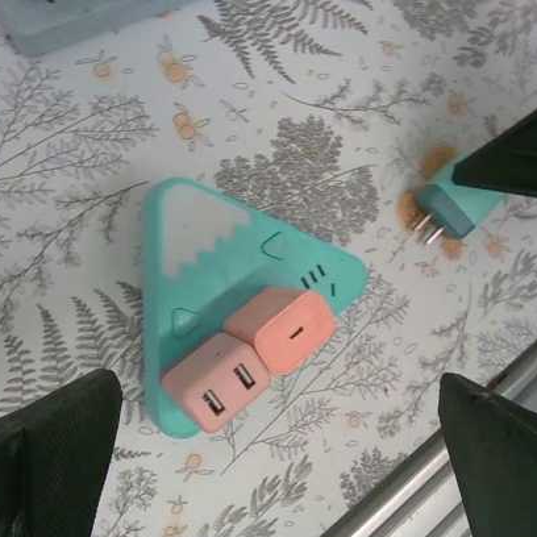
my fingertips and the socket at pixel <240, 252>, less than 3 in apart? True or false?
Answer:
false
